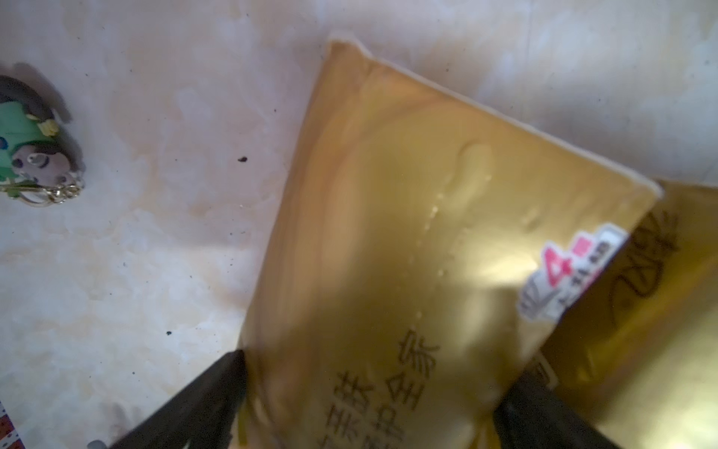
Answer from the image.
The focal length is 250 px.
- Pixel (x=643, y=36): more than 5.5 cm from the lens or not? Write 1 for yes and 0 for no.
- 1
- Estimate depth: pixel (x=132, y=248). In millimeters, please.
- roughly 157 mm
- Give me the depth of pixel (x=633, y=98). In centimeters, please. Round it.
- roughly 11 cm
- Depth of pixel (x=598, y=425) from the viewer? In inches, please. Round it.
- roughly 3 in
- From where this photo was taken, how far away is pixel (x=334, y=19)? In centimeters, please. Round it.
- roughly 11 cm
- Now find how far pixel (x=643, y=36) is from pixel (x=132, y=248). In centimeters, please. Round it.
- roughly 28 cm
